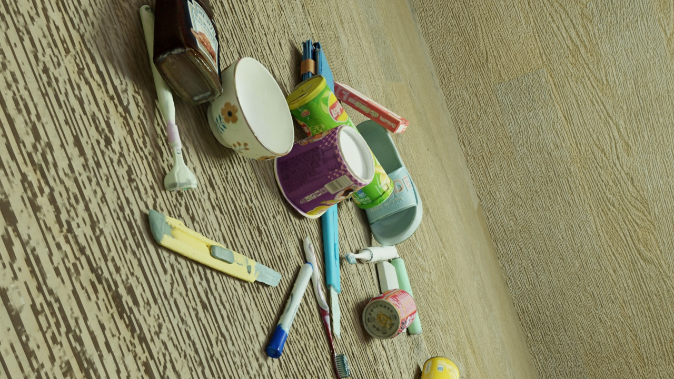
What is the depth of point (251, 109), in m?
0.50
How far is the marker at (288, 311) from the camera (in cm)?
55.3
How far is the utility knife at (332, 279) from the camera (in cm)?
68.2
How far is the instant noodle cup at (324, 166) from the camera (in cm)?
64.3
